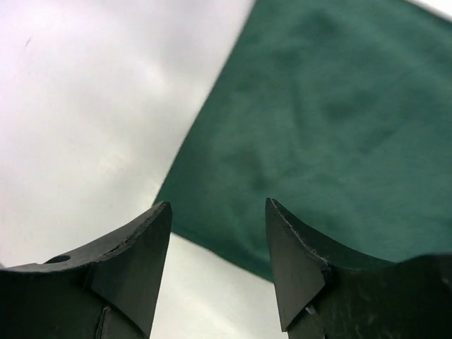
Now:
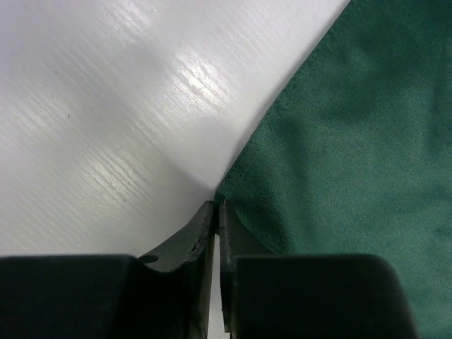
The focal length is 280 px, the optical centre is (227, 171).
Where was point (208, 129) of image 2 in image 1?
[149, 158]
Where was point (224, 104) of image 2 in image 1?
[157, 142]
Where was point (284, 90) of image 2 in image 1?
[192, 126]
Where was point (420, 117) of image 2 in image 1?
[293, 126]
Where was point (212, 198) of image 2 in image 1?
[158, 201]
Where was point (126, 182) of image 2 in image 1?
[107, 197]
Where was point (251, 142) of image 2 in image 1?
[176, 162]
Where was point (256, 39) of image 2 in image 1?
[169, 99]
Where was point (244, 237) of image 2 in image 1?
on the gripper
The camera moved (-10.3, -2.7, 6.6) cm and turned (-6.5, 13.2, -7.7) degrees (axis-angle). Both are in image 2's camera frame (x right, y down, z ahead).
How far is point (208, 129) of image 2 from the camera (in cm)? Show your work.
In image 1: (149, 158)
Lens distortion: small
With the camera's turn undone = (149, 158) rotated by (6.5, -13.2, 7.7) degrees = (77, 107)
Disparity in x = 77 - 208 = -131 px
Pixels from centre = 77 - 227 = -150 px
Depth = (focal length × move right - pixels from centre × move ahead) / disparity = (280 × (-10.3) - (-150) × 6.6) / (-131) = (-2884 - (-990)) / (-131) = -1894 / (-131) = 14.5 cm
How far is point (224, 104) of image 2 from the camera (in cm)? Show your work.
In image 1: (157, 142)
Lens distortion: small
With the camera's turn undone = (157, 142) rotated by (6.5, -13.2, 7.7) degrees = (88, 90)
Disparity in x = 88 - 224 = -136 px
Pixels from centre = 88 - 227 = -139 px
Depth = (focal length × move right - pixels from centre × move ahead) / disparity = (280 × (-10.3) - (-139) × 6.6) / (-136) = (-2884 - (-917.4)) / (-136) = -1966.6 / (-136) = 14.5 cm
